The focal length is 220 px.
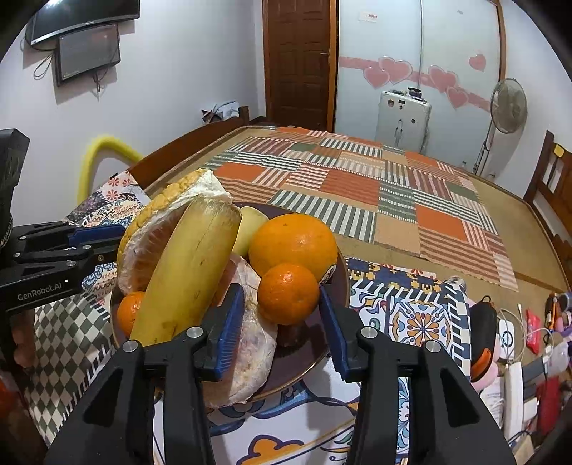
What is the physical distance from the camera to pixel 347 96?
154.4cm

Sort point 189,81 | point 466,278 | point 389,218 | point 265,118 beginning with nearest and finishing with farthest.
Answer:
point 466,278, point 389,218, point 189,81, point 265,118

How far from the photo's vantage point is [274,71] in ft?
6.800

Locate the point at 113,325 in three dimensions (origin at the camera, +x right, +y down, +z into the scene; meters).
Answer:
(-0.125, 0.066, 0.122)

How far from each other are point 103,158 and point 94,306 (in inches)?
48.62

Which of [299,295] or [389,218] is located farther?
[389,218]

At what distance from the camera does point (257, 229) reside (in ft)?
0.586

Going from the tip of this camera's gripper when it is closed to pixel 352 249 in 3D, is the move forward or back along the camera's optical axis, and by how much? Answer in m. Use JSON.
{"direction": "forward", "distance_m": 0.336}

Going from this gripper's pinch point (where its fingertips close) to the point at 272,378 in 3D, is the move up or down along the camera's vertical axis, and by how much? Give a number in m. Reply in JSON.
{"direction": "down", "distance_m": 0.043}

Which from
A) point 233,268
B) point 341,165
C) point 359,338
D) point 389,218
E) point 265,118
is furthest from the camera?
point 265,118

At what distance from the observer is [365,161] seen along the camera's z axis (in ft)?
2.646

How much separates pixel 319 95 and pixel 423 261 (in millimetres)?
2347

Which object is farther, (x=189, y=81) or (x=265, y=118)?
(x=265, y=118)

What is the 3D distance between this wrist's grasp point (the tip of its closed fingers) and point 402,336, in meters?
0.103

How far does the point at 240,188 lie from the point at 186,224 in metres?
0.570

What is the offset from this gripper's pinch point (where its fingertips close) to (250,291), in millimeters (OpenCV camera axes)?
(-18, -4, 0)

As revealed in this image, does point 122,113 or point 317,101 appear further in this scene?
point 317,101

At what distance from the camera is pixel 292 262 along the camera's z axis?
0.449 ft

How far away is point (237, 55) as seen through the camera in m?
1.704

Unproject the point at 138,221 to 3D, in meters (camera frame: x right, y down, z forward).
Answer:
(-0.092, -0.010, 0.125)

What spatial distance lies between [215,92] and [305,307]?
2159 mm

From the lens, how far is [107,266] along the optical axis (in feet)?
0.655

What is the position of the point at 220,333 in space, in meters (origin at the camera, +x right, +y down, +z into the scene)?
(-0.022, 0.037, 0.077)

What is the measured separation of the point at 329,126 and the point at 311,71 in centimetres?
87.6

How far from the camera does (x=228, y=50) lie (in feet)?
5.083

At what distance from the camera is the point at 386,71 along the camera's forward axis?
4.103 feet

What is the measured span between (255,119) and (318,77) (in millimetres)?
948
